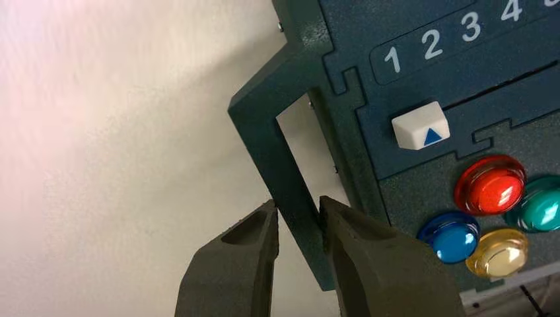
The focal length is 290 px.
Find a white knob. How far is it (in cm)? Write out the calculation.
Pixel: (420, 125)
Endpoints: (413, 109), (428, 146)
Apparent size = √((428 − 413)² + (146 − 109)²) = 40 px
True size ≈ 1.6 cm
Distance = focal length × true size ÷ apparent size = 290 × 1.6 ÷ 40 = 11.6 cm
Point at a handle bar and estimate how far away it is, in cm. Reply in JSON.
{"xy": [290, 177], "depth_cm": 12.5}
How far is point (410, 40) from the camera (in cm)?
10.6
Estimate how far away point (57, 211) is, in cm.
22.6
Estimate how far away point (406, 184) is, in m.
0.135
